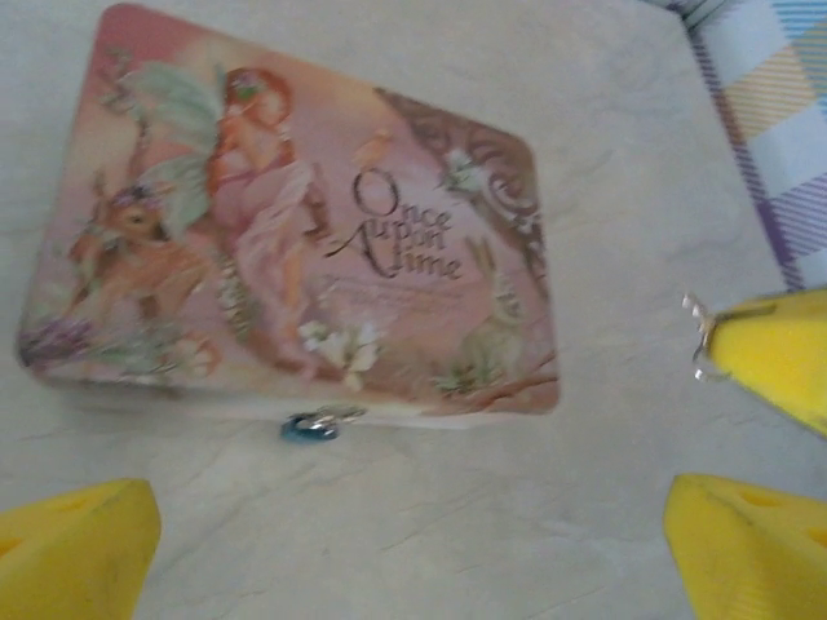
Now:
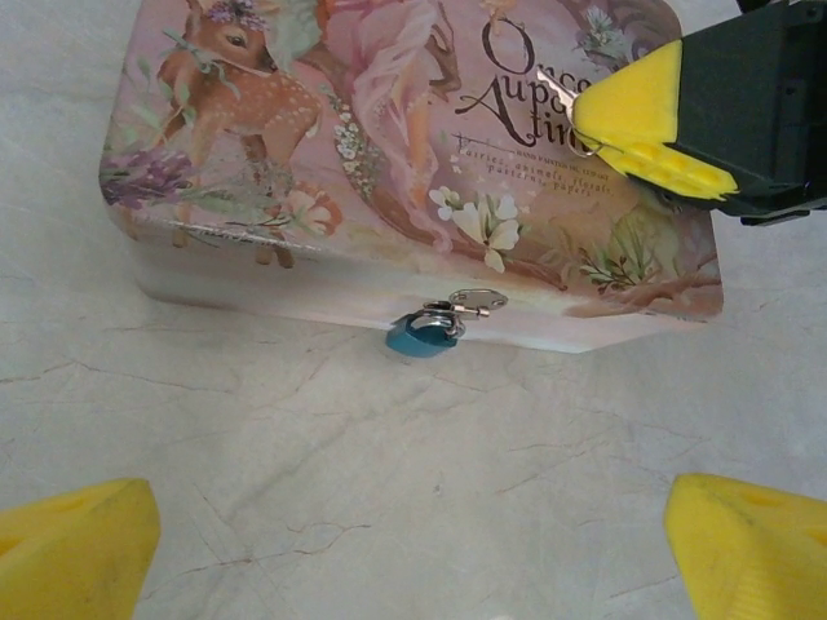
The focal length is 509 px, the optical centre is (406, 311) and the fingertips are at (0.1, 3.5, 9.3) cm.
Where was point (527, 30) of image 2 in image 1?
[393, 177]
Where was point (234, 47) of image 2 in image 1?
[134, 224]
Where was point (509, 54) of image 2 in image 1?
[376, 200]
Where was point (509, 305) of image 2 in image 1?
[369, 413]
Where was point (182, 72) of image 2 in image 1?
[89, 251]
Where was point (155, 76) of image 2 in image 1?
[67, 257]
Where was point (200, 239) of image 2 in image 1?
[101, 386]
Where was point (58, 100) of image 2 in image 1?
out of view
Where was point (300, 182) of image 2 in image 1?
[186, 332]
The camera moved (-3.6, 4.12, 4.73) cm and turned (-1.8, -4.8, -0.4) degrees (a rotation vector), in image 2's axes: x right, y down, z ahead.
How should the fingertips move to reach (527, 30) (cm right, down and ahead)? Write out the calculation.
Match in image 1: (393, 177)
Lens distortion: small
Corrected for the turn = (393, 177) rotated by (1.8, 4.8, 0.4) degrees = (437, 160)
Disparity in y = 160 − 30 = 130 px
Pixels from centre = 160 − 311 = -151 px
Depth = (focal length × move down − pixels from centre × move ahead) ÷ disparity = (509 × 4.12 − (-151) × 4.73) ÷ 130 = (2097.08 − (-714.23)) ÷ 130 = 2811.31 ÷ 130 = 21.6 cm
Right of the camera ≈ 5.2 cm
Down from the camera ≈ -12.1 cm
Offset = (right, down, depth) − fingertips = (5.2, -12.1, 21.6) − (0.1, 3.5, 9.3) = (5.1, -15.6, 12.3) cm
If I closed now, would that point be between the fingertips? no
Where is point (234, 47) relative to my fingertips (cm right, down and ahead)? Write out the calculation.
Match in image 1: (134, 224)
Lens distortion: small
Corrected for the turn = (134, 224) rotated by (1.8, 4.8, 0.4) degrees = (186, 210)
Disparity in y = 210 − 47 = 163 px
Pixels from centre = 210 − 311 = -101 px
Depth = (focal length × move down − pixels from centre × move ahead) ÷ disparity = (509 × 4.12 − (-101) × 4.73) ÷ 163 = (2097.08 − (-477.73)) ÷ 163 = 2574.81 ÷ 163 = 15.8 cm
Right of the camera = (x − centre x) × depth ÷ focal length = (234 − 406) × 15.8 ÷ 509 = -5.3 cm
Down from the camera = (y − centre y) × depth ÷ focal length = (47 − 311) × 15.8 ÷ 509 = -8.2 cm
Offset = (right, down, depth) − fingertips = (-5.3, -8.2, 15.8) − (0.1, 3.5, 9.3) = (-5.4, -11.7, 6.5) cm
If I closed now, would that point be between the fingertips? no
